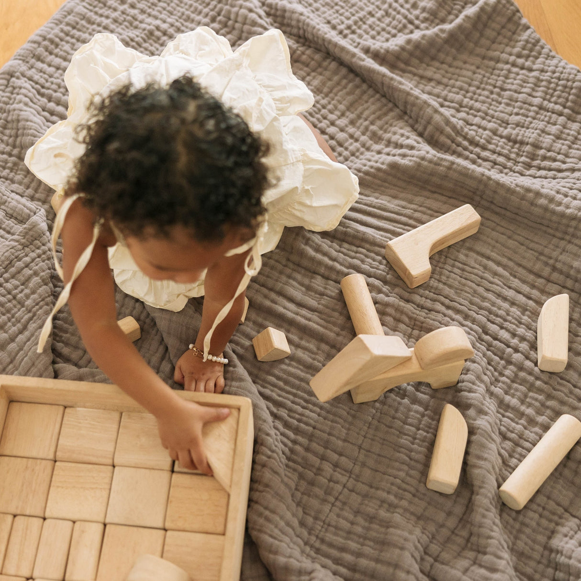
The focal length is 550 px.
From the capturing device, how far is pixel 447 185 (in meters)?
0.97

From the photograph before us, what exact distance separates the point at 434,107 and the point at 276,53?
0.32 metres

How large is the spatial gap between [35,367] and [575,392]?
0.80 metres

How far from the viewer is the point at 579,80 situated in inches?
39.9

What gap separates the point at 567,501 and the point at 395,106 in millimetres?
724

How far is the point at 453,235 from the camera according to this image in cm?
92

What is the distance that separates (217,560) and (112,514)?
0.42 feet

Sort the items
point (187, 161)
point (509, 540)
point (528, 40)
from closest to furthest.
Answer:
point (187, 161)
point (509, 540)
point (528, 40)

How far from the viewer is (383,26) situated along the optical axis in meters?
1.10

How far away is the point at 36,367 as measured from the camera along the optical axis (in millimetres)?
791

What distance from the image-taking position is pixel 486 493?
0.74m

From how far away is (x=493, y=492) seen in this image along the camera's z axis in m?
0.75

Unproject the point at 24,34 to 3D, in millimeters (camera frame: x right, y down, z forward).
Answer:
(-562, -541, 1164)

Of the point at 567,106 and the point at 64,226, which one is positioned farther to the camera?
the point at 567,106

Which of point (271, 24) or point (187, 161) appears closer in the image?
point (187, 161)

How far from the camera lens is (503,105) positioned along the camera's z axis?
3.38ft

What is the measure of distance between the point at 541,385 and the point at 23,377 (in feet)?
2.39

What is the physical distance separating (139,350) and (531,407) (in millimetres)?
599

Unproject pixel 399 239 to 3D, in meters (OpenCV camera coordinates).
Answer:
(0.18, -0.08, 0.90)

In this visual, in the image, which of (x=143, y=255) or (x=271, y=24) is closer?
(x=143, y=255)

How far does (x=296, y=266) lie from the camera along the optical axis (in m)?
0.92

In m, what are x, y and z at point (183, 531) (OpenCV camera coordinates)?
(-0.12, 0.27, 0.62)

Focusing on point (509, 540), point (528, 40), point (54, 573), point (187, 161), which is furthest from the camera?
point (528, 40)
